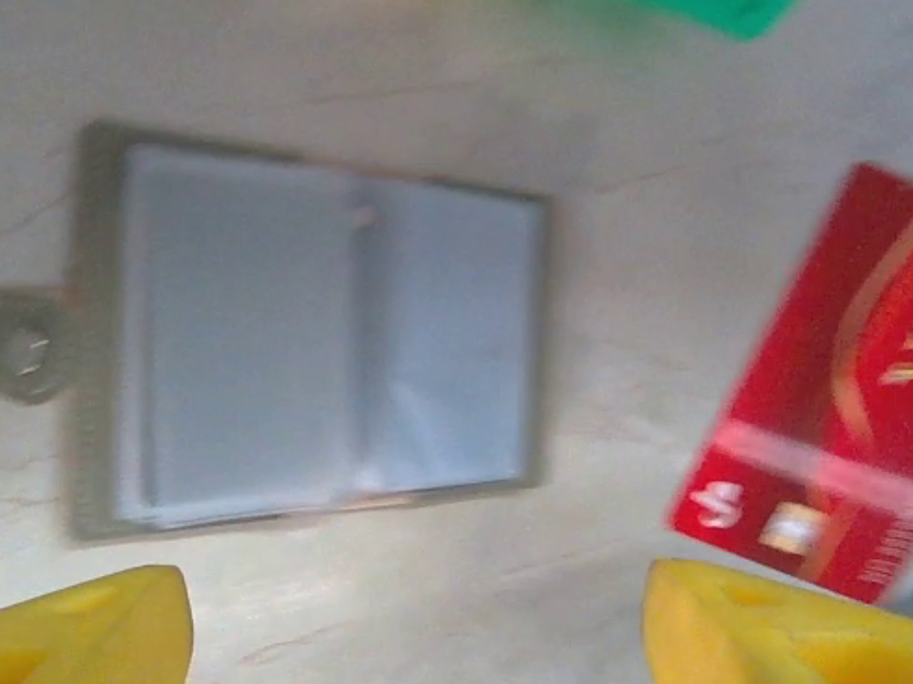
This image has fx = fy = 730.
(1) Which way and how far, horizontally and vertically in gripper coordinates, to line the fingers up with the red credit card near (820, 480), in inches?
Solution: right 3.5 / down 1.0
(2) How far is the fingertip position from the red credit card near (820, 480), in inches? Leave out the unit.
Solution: 4.3
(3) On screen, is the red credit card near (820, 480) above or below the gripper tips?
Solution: above
